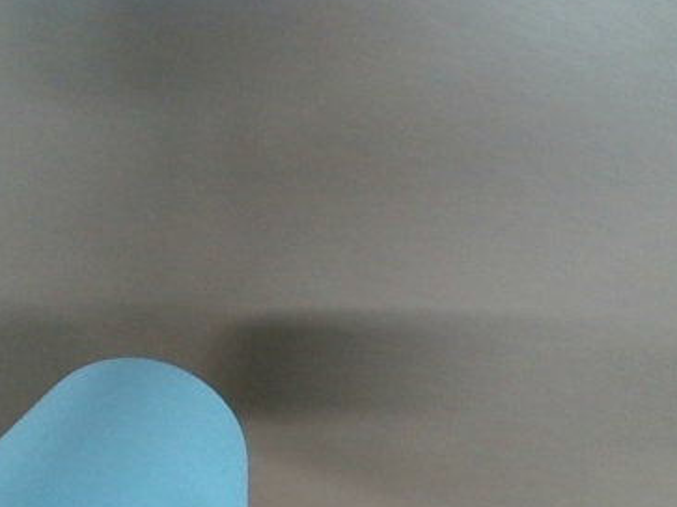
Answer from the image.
i need the depth for the spot at (x=368, y=185)
=> approx. 203 millimeters
i need the depth for the spot at (x=493, y=92)
=> approx. 192 millimeters
i need the depth for the spot at (x=670, y=254)
=> approx. 206 millimeters
i need the depth for the spot at (x=252, y=345)
=> approx. 222 millimeters
i need the depth for the spot at (x=582, y=19)
=> approx. 185 millimeters
i need the depth for the spot at (x=672, y=4)
=> approx. 184 millimeters
Estimate depth: the spot at (x=646, y=356).
=> approx. 218 millimeters
